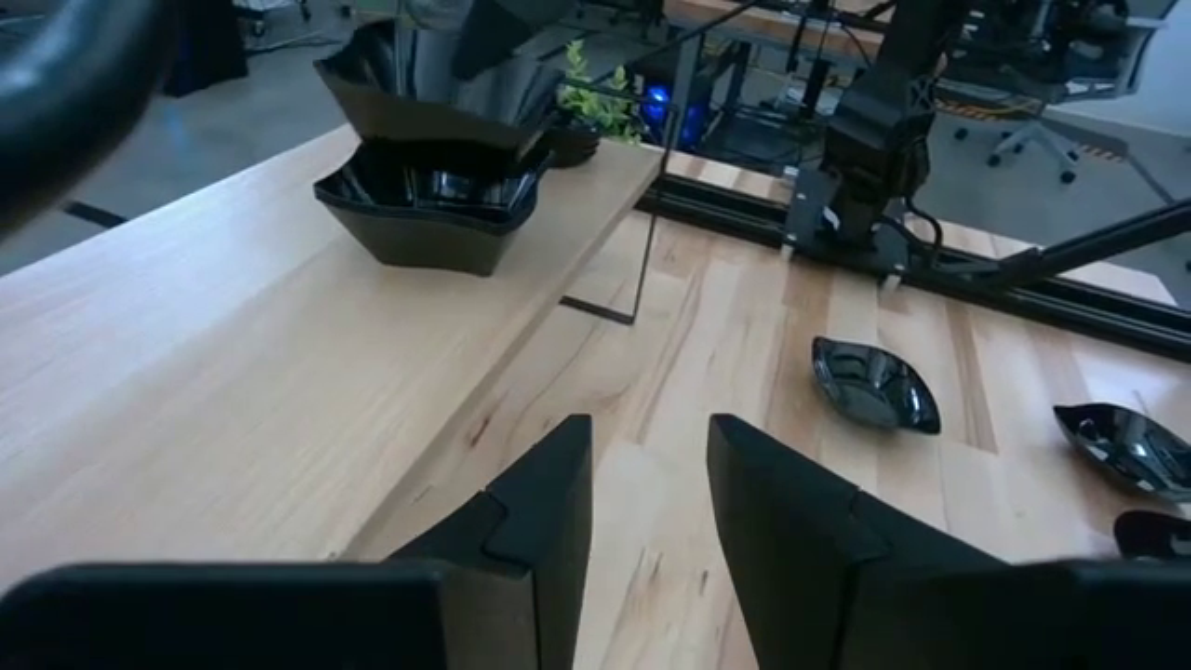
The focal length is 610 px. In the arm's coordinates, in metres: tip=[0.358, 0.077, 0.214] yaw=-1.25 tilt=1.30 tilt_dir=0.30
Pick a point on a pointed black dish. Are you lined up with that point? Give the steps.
Pointed black dish: pixel (869, 382)
Going straight down, the gripper lands at: (618, 657)
Offset right in the image ≈ 0.202 m
Offset up in the image ≈ 0.265 m
Image right, in the arm's axes = (cos(yaw), sin(yaw)) = (cos(-1.25), sin(-1.25)) = (0.315, -0.949)
Image up, in the arm's axes = (-sin(yaw), cos(yaw)) = (0.949, 0.315)
Move = offset right × image right + offset up × image up = 0.202 × (0.315, -0.949) + 0.265 × (0.949, 0.315) = (0.315, -0.108) m
Goal = tip + move = (0.358, 0.077) + (0.315, -0.108) = (0.673, -0.031) m
Length of the move = √(0.315² + (-0.108)²) = 0.333 m
Lined up (within 0.02 m)? 0.333 ≥ 0.02, so no
